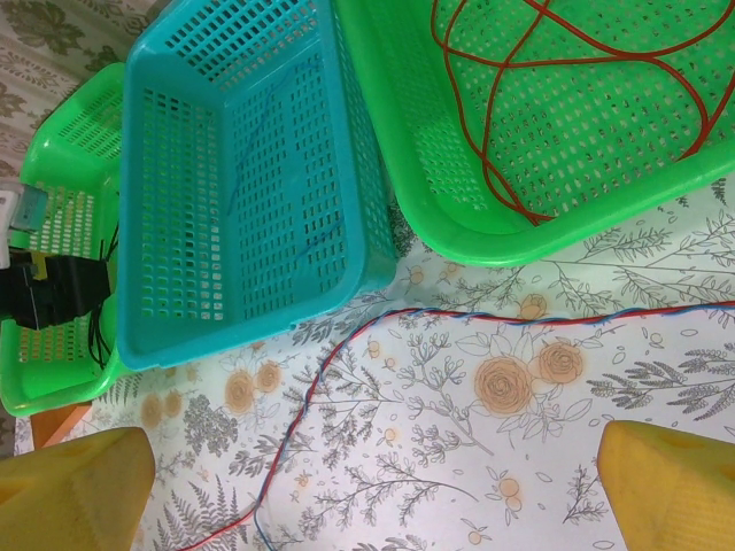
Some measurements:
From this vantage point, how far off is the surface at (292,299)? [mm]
Its depth is about 421 mm.
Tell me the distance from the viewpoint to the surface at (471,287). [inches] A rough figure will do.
Close to 13 in.
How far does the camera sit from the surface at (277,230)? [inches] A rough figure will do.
Roughly 18 in.
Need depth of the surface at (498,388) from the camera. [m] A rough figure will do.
About 0.31 m.
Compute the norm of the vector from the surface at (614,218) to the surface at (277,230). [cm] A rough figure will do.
Looks like 32 cm.
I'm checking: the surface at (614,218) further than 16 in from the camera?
No
